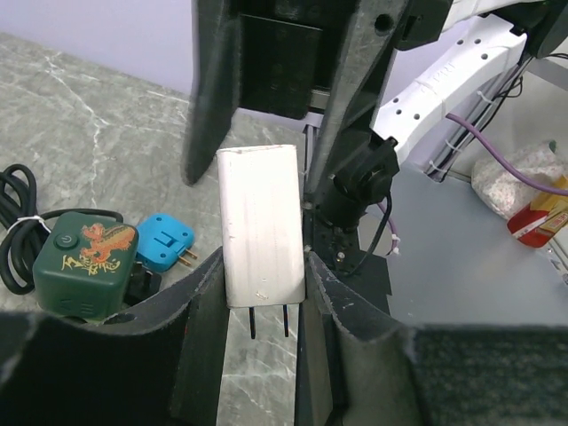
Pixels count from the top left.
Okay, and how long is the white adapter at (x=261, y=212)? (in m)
About 0.054m.
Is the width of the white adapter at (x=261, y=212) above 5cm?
No.
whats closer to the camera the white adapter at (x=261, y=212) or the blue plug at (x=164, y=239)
The white adapter.
